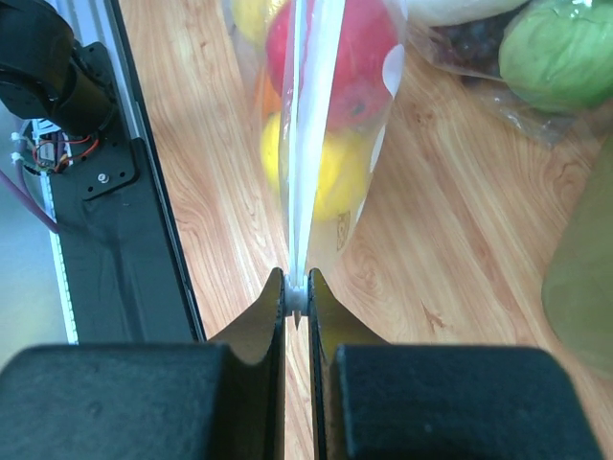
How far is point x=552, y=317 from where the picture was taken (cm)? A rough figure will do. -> It's 28 centimeters away.
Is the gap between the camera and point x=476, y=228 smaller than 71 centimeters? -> yes
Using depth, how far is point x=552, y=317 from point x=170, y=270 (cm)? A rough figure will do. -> Around 34 centimeters.
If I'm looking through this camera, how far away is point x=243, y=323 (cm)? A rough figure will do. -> 9 centimeters or so.
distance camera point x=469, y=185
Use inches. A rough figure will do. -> Estimated at 13 inches.
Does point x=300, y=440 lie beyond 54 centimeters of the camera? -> no
